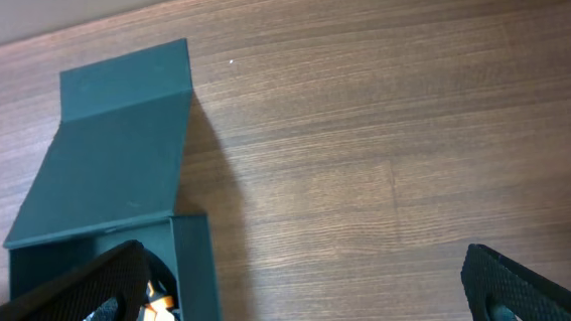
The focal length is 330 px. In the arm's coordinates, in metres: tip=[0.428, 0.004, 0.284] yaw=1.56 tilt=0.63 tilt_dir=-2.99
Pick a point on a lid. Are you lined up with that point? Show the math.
Lid: at (106, 181)
Spot straight below the gripper: (336, 217)
Gap right in the image ≈ -0.263 m
Gap up in the image ≈ 0.037 m
Image right, in the arm's axes = (cos(yaw), sin(yaw)) = (cos(1.56), sin(1.56)) = (0.011, 1.000)
Image up, in the arm's axes = (-sin(yaw), cos(yaw)) = (-1.000, 0.011)
Move = gap right × image right + gap up × image up = -0.263 × (0.011, 1.000) + 0.037 × (-1.000, 0.011) = (-0.040, -0.263) m
New position = tip + move = (0.428, 0.004) + (-0.040, -0.263) = (0.388, -0.259) m
Length of the move = √((-0.040)² + (-0.263)²) = 0.266 m
Lined up (within 0.02 m)? 0.266 ≥ 0.02, so no
